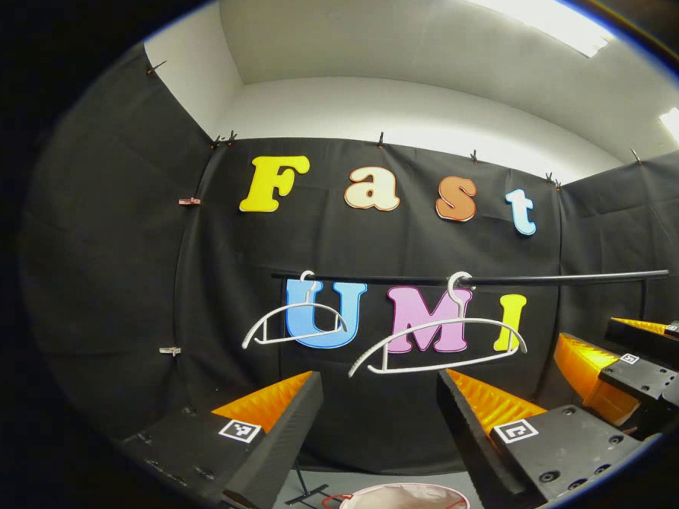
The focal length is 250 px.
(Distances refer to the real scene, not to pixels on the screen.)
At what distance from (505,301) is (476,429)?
0.997 m

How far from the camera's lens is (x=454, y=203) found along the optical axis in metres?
0.951

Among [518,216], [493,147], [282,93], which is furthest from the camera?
[282,93]

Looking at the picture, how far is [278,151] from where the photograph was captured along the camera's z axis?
1.078 meters

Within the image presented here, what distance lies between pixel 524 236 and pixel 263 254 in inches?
45.59

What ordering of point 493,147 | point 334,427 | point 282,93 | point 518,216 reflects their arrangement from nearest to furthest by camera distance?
point 334,427
point 518,216
point 493,147
point 282,93

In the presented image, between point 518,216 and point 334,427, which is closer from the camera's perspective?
point 334,427

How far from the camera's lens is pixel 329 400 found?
814mm

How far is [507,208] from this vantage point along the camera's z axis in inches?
36.05

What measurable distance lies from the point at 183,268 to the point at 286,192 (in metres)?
0.596

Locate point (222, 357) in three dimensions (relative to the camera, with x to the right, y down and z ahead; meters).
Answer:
(-0.524, 0.488, 0.877)

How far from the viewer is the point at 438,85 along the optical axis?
1.624m

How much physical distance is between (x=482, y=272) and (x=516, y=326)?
1.068ft

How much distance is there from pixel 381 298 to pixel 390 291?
4.5 cm

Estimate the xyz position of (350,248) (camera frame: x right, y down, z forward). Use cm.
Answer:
(4.3, -2.7, 95.9)

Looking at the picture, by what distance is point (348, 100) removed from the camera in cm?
161.4

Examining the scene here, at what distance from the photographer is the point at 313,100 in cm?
163.9

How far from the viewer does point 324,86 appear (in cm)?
167.4

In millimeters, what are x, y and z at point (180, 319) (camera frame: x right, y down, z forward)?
(-706, 305, 860)

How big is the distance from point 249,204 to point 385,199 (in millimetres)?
599

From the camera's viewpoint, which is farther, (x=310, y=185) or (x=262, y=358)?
(x=310, y=185)

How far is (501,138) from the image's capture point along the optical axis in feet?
4.665

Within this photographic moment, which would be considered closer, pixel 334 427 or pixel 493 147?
pixel 334 427
